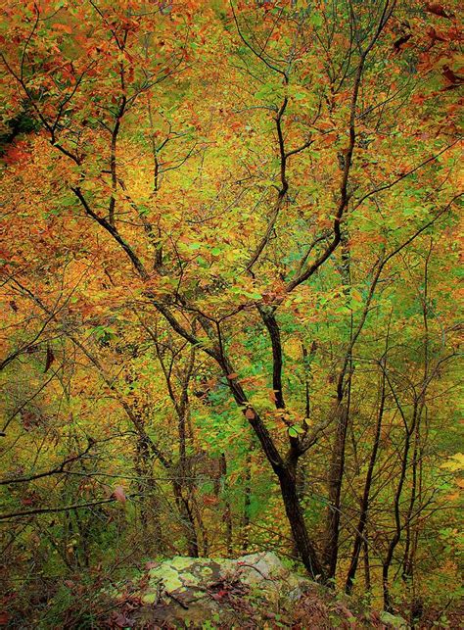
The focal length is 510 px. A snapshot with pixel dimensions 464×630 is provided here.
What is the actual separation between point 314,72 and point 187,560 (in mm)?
5620

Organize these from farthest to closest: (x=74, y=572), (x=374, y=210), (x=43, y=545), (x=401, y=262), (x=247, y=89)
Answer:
(x=247, y=89)
(x=401, y=262)
(x=374, y=210)
(x=43, y=545)
(x=74, y=572)

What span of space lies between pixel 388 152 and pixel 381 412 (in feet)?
16.5

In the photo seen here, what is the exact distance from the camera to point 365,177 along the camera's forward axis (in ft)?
21.3

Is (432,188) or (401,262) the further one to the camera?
(401,262)

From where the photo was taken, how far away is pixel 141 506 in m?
4.84

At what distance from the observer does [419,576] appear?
29.3 feet

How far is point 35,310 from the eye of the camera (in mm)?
9453

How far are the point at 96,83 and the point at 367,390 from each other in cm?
727

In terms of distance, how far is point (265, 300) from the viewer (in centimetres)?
554

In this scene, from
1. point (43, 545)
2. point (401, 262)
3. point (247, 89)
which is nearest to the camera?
point (43, 545)

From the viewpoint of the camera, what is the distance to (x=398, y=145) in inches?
433

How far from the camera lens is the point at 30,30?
502cm

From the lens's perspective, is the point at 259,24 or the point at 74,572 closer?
the point at 74,572

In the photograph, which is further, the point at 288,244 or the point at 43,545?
the point at 288,244

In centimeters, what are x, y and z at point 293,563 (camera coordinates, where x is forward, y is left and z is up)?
(768, -92, -375)

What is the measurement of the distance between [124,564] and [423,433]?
259 inches

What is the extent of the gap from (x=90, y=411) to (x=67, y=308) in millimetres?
4399

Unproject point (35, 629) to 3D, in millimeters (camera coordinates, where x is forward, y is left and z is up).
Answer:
(4254, 1640, -2625)

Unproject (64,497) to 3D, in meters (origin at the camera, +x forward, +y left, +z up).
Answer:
(5.44, 1.79, -1.94)

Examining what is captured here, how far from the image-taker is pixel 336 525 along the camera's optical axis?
7.34 m

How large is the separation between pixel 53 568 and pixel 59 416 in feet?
6.82

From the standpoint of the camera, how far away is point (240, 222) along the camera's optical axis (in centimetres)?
688
